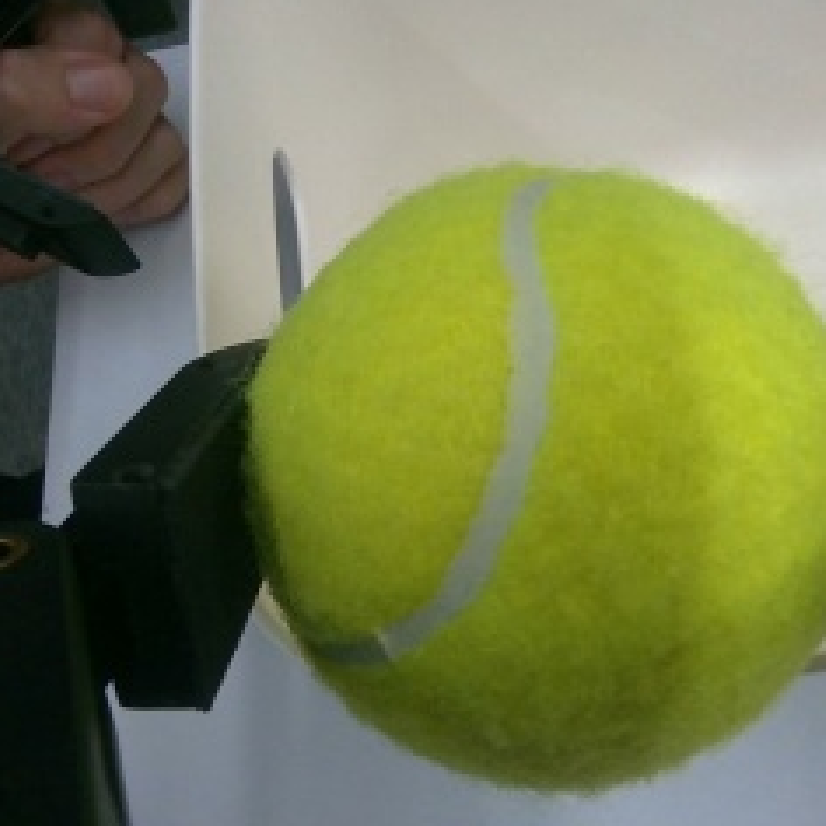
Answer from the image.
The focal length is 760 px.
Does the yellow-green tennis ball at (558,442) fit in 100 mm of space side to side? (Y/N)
Y
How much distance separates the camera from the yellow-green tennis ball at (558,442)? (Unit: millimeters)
67 mm
